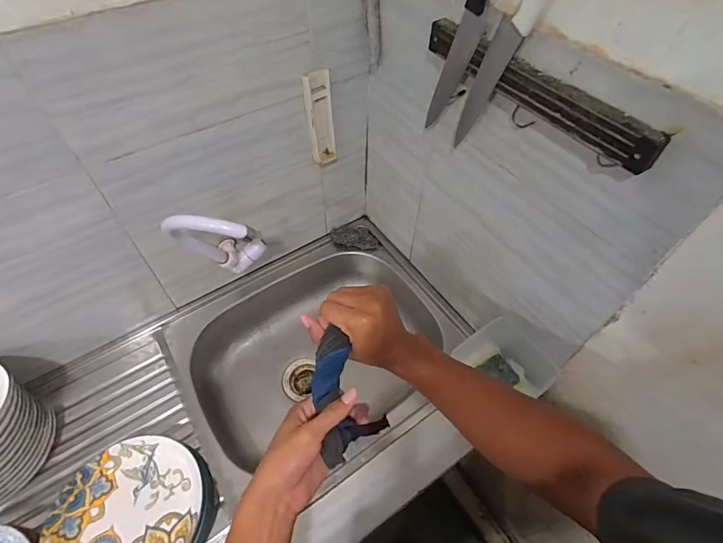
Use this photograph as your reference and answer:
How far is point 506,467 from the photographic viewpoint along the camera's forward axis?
45.0 cm

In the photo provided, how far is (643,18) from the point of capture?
1.235 feet

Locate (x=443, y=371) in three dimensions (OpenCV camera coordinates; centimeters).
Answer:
(9.8, 12.0, 49.7)

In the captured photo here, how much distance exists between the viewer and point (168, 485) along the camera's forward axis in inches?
25.65

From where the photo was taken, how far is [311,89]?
0.703 meters

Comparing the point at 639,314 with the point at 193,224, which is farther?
the point at 193,224

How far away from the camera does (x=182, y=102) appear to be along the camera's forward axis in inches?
23.39

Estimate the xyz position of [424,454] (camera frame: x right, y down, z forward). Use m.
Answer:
(0.109, 0.319, 0.724)

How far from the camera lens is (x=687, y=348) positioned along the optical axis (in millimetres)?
501

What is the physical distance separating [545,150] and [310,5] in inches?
16.14

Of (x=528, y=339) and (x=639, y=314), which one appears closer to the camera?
(x=639, y=314)

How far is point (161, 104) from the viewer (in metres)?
0.584

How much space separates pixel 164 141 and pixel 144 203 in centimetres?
13.4

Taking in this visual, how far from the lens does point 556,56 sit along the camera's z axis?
0.455 m

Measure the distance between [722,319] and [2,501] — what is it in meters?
1.044

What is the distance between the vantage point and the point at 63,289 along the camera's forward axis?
0.754 metres

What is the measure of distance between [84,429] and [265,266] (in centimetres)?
47.9

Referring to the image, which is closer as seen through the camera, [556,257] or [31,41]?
[31,41]

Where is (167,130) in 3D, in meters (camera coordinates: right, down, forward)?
(-0.301, -0.219, 0.618)

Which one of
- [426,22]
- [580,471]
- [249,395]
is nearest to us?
[580,471]

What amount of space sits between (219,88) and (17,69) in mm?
239

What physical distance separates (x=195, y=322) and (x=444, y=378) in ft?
2.116

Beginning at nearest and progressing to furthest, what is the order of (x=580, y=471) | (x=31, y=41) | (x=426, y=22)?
(x=580, y=471), (x=31, y=41), (x=426, y=22)
